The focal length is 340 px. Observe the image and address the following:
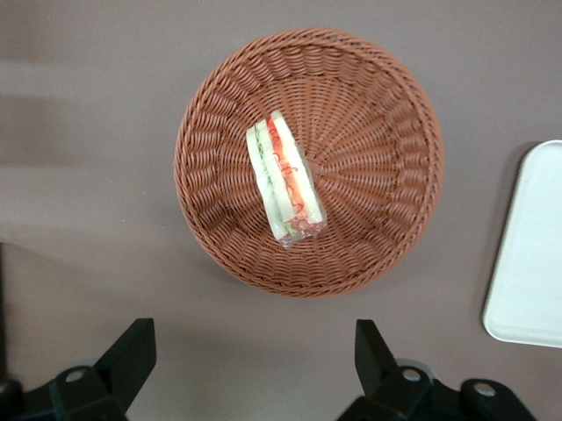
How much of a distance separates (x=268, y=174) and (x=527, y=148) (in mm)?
322

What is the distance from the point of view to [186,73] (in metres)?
0.407

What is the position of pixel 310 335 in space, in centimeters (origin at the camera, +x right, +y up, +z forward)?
(3.8, -16.7, 47.2)

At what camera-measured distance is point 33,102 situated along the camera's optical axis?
16.55 inches

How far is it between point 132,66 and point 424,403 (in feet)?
1.471

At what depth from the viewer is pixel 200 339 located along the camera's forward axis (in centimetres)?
48.0

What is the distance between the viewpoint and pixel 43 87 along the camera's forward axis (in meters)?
0.416

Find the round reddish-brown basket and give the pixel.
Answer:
(386, 175)

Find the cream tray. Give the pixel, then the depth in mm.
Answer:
[529, 246], 432 mm

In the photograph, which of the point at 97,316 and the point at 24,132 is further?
the point at 97,316

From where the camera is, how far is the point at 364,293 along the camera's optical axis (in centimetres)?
45.6

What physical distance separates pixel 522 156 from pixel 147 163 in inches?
18.24

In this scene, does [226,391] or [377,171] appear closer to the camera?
[377,171]

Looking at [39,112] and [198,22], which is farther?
[39,112]

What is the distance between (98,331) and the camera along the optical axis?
48.3 cm

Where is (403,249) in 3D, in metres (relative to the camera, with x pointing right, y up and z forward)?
(0.136, -0.039, 0.385)

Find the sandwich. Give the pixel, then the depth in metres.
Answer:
[284,176], 0.328 metres

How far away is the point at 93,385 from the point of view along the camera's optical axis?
3.93 inches

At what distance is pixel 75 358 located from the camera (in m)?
0.493

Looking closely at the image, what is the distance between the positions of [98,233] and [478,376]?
55.9 centimetres
